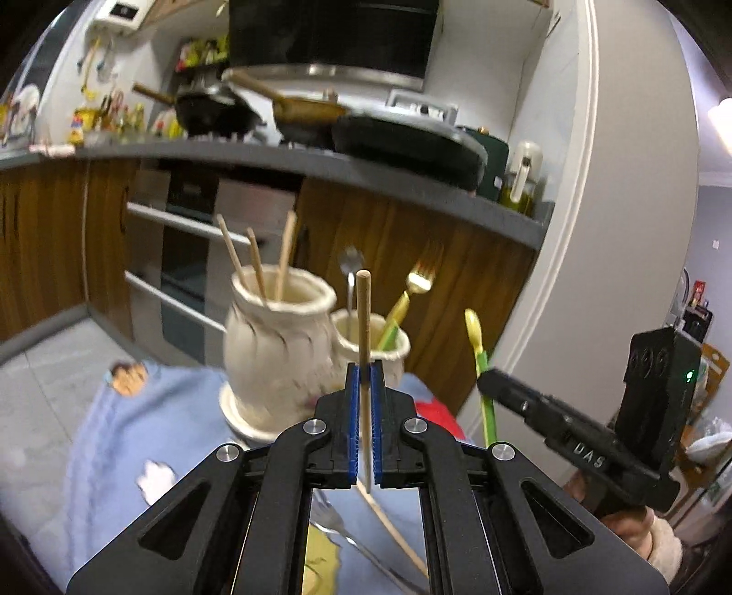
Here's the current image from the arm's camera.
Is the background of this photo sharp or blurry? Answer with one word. Blurry
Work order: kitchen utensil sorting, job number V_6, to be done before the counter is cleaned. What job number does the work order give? V_6
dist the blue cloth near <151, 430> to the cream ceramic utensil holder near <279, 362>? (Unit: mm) 159 millimeters
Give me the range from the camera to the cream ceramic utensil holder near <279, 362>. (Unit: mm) 198 millimeters
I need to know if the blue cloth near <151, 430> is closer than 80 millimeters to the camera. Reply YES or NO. NO
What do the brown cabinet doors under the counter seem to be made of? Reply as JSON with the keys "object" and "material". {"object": "cabinet doors", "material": "wood"}
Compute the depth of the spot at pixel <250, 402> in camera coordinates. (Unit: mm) 216 millimeters
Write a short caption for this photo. Gripper holding a stick in a kitchen
